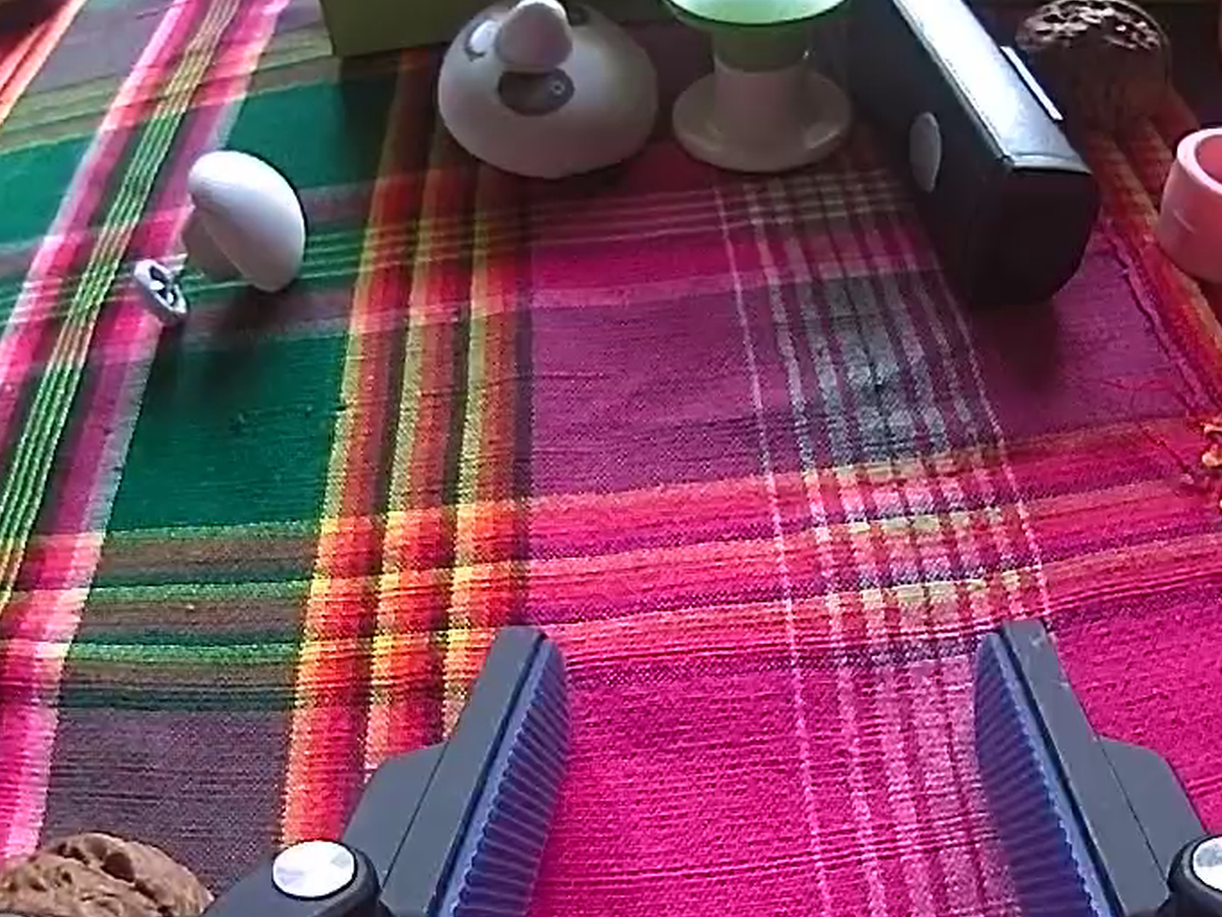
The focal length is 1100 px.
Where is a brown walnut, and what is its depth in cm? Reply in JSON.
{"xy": [92, 880], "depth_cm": 8.5}
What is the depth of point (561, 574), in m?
0.14
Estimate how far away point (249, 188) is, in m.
0.16
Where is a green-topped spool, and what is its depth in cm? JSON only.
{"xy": [758, 56], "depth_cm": 17.9}
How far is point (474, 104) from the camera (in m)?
0.18
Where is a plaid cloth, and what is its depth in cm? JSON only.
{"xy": [772, 413], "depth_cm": 15.4}
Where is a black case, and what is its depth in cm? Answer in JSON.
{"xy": [985, 127], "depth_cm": 15.5}
